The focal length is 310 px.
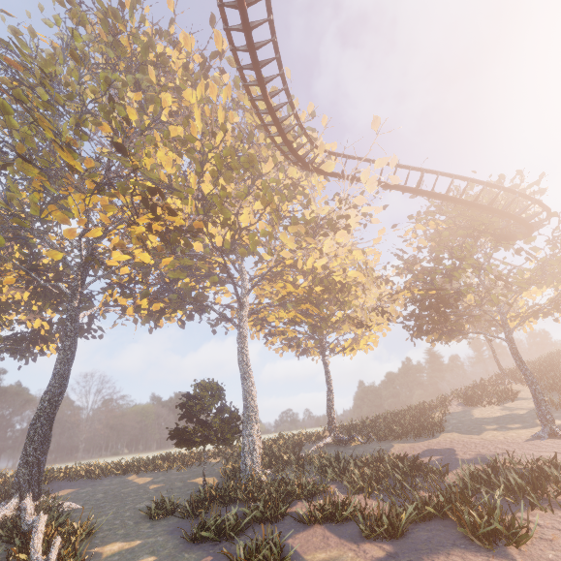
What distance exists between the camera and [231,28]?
1422cm

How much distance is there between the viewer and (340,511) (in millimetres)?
12251

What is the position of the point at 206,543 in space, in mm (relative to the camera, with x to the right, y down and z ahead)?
(-2940, 10404, 12075)

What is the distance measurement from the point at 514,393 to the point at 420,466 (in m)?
19.6

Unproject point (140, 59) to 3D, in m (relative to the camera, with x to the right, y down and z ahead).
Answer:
(-11.45, -18.05, 25.11)

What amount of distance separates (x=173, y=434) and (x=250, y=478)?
5.38 meters

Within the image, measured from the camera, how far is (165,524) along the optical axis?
14542mm

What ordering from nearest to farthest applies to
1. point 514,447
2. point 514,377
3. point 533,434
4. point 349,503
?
point 349,503 → point 514,447 → point 533,434 → point 514,377

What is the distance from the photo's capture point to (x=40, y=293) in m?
29.3

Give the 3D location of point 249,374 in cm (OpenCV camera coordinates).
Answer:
(-235, 697, 2287)

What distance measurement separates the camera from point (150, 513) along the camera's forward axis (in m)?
15.3

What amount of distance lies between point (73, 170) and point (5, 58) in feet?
18.2

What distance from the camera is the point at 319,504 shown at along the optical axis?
13.3 m

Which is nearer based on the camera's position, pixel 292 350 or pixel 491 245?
pixel 491 245

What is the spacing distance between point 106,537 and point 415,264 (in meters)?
28.6

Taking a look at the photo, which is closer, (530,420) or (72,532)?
(72,532)

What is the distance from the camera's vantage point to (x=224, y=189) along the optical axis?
2277 centimetres

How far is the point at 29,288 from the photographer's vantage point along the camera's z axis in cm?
3008

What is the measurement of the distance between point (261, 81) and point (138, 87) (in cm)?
1929

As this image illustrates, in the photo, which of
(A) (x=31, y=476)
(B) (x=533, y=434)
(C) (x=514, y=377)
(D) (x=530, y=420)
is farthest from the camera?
(C) (x=514, y=377)

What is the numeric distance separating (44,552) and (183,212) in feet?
59.7

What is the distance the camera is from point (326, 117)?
99.5 feet

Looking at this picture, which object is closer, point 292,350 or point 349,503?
point 349,503
